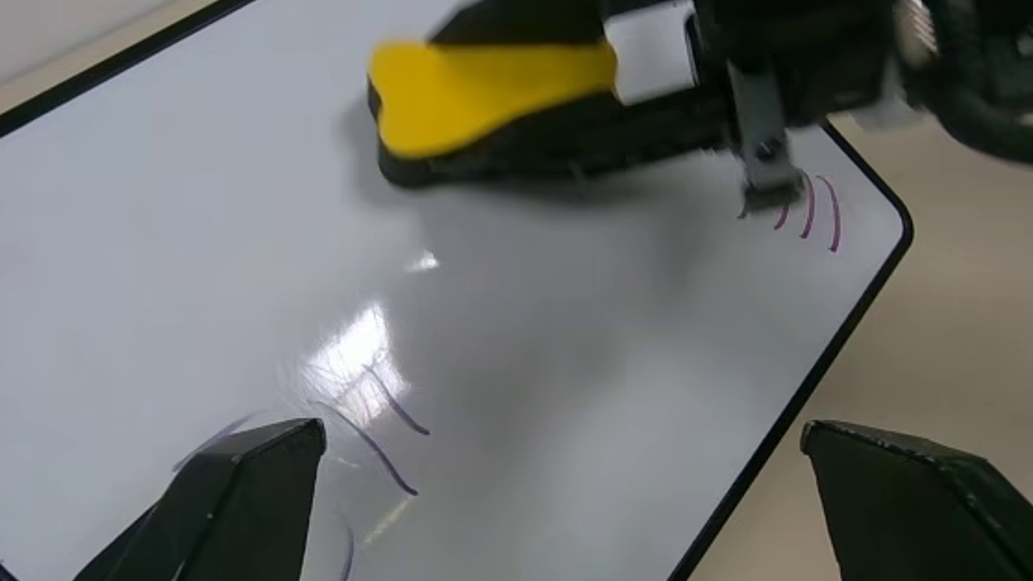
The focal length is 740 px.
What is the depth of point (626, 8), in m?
0.184
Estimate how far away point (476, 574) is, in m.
0.183
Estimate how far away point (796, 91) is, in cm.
15.8
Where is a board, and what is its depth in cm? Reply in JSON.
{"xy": [554, 374], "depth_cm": 20.4}
